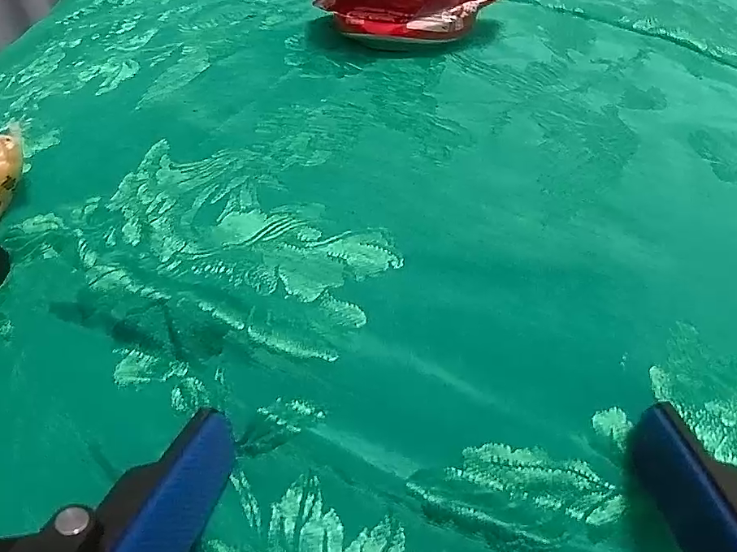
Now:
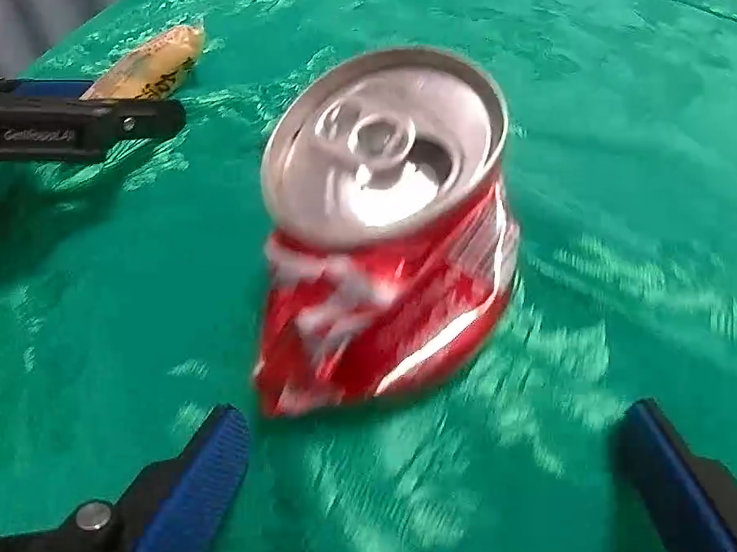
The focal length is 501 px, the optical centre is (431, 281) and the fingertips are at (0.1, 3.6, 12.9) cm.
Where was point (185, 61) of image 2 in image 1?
[5, 180]
